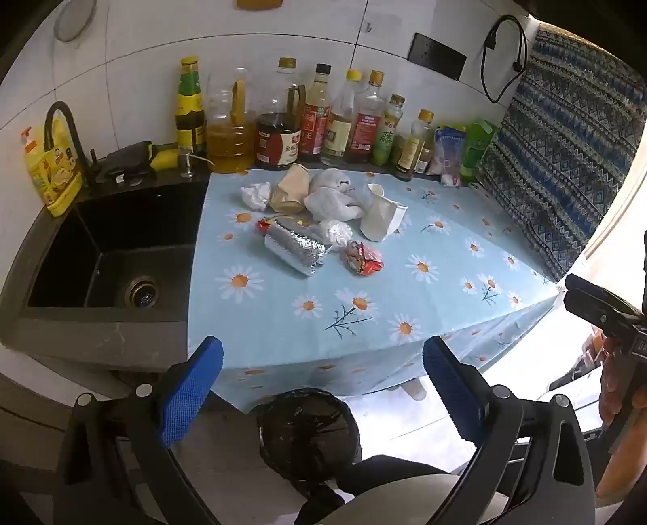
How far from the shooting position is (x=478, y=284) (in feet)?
1.399

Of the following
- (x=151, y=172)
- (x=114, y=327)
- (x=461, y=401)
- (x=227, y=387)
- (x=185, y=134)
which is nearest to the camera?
(x=461, y=401)

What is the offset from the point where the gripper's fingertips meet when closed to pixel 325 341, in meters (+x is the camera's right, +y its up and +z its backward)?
(0.001, -0.058, -0.182)

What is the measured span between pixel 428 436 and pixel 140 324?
1313 millimetres

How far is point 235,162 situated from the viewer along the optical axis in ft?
1.600

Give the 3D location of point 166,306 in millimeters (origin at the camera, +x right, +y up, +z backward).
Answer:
(-369, -86, -497)

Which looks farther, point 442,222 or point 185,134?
point 442,222

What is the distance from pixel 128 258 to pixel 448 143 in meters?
0.957

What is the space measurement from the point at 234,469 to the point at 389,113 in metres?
1.374

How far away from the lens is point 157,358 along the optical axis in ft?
0.825

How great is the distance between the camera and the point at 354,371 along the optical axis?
1.370ft

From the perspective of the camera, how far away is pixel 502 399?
0.061 metres

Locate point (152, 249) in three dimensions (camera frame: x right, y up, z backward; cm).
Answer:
(-46.7, 5.5, -55.9)

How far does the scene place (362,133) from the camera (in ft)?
1.784

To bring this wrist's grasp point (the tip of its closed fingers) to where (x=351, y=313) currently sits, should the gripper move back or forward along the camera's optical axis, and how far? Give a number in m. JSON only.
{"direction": "forward", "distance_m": 0.214}

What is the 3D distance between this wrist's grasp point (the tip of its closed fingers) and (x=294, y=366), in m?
0.195

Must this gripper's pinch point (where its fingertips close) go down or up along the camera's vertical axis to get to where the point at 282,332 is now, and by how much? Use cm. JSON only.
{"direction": "down", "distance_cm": 4.5}

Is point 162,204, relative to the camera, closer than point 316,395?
Yes

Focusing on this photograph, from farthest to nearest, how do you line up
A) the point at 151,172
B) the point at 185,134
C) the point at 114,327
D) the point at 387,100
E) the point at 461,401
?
the point at 387,100, the point at 151,172, the point at 185,134, the point at 114,327, the point at 461,401

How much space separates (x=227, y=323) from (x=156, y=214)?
394 mm

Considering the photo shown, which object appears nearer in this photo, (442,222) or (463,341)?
(463,341)

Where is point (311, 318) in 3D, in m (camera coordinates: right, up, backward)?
(-0.018, -0.065, -0.329)

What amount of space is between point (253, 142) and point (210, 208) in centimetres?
18.9

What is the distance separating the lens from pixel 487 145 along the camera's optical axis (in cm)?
64.6

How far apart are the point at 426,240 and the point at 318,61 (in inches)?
18.57

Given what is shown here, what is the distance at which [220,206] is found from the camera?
16.86 inches

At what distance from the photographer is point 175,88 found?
38.2 centimetres
